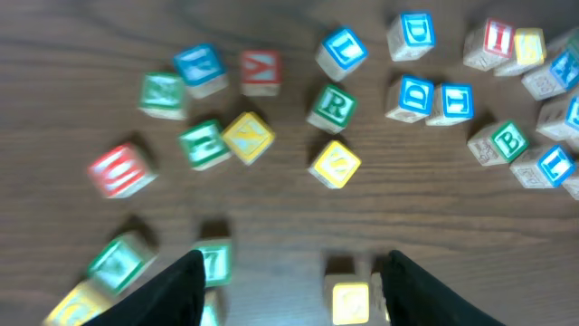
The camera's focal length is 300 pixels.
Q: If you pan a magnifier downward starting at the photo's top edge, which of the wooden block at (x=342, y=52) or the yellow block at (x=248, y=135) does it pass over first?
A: the wooden block
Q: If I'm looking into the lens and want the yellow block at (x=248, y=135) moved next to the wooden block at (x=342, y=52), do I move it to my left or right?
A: left
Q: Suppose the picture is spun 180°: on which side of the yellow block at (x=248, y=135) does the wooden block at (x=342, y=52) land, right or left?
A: left
